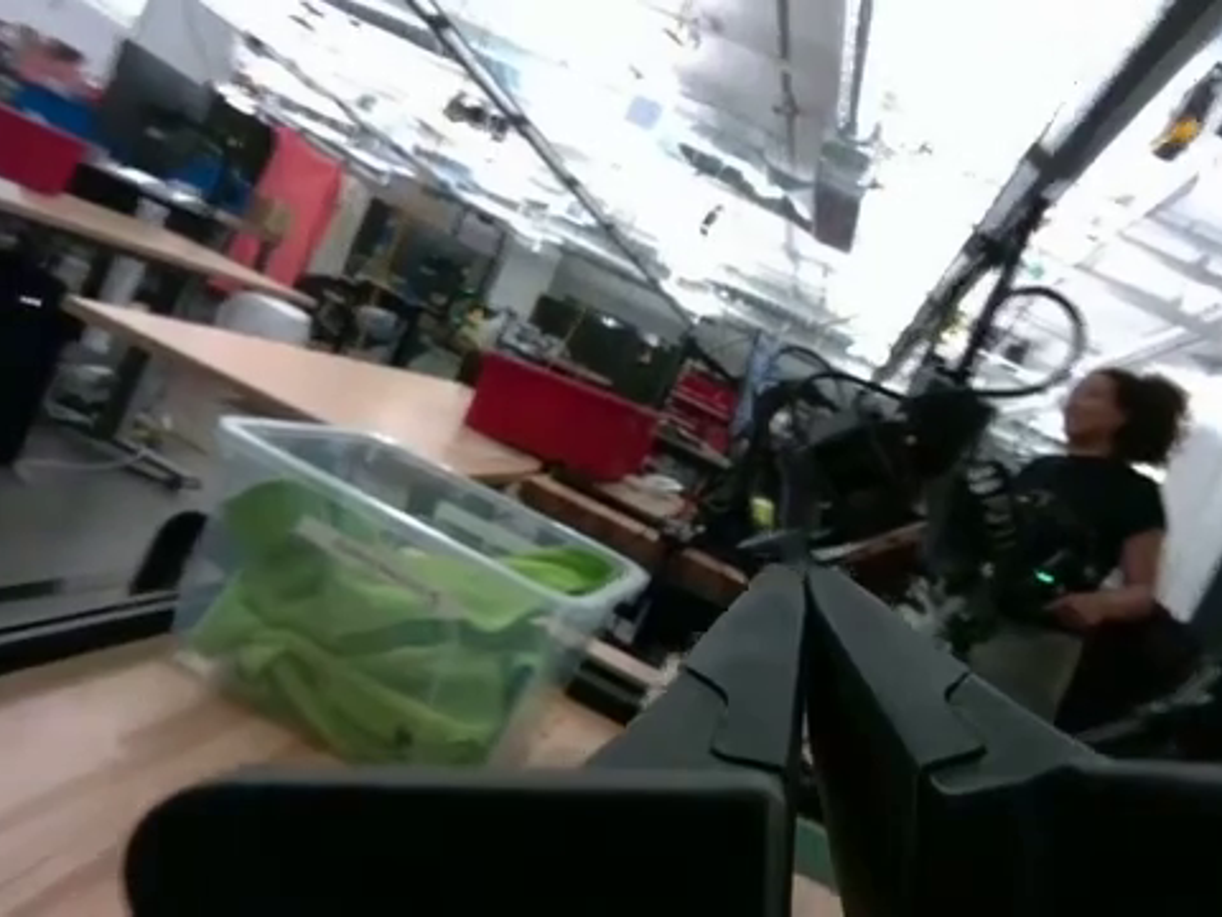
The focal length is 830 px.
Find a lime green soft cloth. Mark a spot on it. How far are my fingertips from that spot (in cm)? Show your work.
Where the fingertips would meet: at (810, 609), depth ~ 11.0 cm
Lime green soft cloth: at (375, 638), depth ~ 48.0 cm
Forward = object depth - fingertip depth = 48.0 - 11.0 = 37.0 cm
Right of the fingertips ~ -22.0 cm
Down from the fingertips ~ 8.2 cm
Total distance = sqrt(forward**2 + right**2 + down**2) = sqrt(37.0**2 + (-22.0)**2 + 8.2**2) = 43.8 cm
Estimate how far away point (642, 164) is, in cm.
534.1
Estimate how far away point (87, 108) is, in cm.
332.5
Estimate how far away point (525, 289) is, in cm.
538.0
